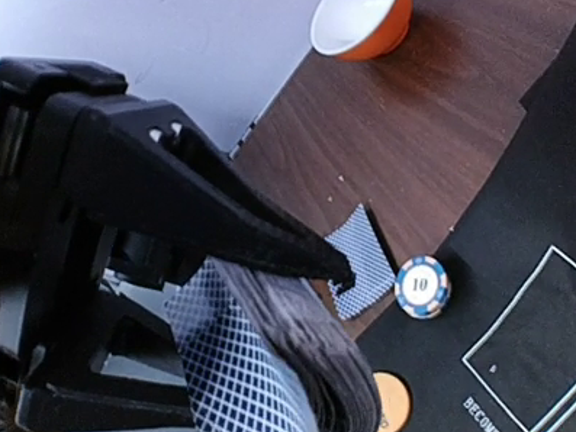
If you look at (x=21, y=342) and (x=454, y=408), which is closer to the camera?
(x=21, y=342)

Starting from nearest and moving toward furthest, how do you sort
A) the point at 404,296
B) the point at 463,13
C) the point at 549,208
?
the point at 549,208, the point at 404,296, the point at 463,13

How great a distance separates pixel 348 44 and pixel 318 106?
8.6 centimetres

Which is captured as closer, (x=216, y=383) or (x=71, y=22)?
(x=216, y=383)

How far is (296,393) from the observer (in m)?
0.098

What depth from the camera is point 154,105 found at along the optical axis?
5.33 inches

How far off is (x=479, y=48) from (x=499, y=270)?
0.198 meters

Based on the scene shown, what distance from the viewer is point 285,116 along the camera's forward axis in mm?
578

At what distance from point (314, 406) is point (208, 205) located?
50 millimetres

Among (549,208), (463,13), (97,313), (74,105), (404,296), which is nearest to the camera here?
(74,105)

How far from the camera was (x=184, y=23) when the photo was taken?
0.590 meters

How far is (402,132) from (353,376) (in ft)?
1.154

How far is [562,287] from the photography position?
26.8 centimetres

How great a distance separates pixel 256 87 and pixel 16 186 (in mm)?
597

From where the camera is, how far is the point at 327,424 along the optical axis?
0.319 feet

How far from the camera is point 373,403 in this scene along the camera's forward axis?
0.105 metres

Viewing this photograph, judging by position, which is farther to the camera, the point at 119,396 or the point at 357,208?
the point at 357,208

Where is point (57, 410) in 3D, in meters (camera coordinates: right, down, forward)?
(-0.064, 0.054, 0.120)

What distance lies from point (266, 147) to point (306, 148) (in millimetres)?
80

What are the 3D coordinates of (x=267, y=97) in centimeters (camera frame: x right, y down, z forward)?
(-2.9, -16.9, 69.0)

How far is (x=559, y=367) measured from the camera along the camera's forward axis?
0.252 meters

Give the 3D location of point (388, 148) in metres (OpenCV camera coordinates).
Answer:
(0.089, -0.060, 0.430)

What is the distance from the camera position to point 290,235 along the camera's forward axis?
13.0 cm
